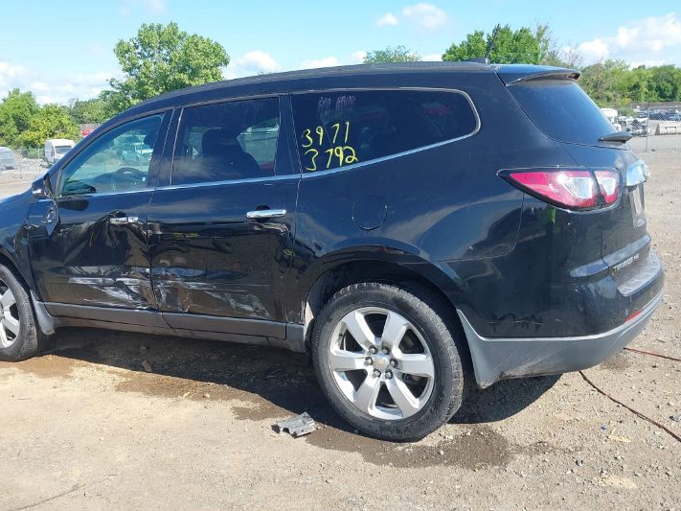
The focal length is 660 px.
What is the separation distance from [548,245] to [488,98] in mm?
832

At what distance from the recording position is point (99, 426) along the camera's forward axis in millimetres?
3958

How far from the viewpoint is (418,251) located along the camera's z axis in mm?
3324

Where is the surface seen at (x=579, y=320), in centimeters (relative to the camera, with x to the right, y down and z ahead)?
(114, 31, 317)

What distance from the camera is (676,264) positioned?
6.87 m

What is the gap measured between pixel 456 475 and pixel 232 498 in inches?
42.8

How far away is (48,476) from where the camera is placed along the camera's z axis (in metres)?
3.40

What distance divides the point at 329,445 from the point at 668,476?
1.66 metres

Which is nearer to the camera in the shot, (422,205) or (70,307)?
(422,205)

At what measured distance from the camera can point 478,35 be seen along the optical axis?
4960cm

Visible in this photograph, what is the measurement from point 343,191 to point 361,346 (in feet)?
2.79

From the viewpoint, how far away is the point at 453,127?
3.41 meters

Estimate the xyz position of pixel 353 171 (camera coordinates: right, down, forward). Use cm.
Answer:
(7, -46, 357)

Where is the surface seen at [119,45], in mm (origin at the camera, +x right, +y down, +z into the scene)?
(-17527, -16620, 51492)

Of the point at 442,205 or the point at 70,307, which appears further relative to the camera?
the point at 70,307

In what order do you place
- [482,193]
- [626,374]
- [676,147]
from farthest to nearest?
[676,147] > [626,374] > [482,193]

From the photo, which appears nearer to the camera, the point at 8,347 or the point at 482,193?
the point at 482,193

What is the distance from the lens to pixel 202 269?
405 centimetres

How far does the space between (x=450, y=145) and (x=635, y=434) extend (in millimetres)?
1808

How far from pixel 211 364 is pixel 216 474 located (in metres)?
1.61

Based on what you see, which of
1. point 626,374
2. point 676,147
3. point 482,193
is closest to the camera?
point 482,193

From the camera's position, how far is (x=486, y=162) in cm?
325

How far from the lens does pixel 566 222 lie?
3.10 metres
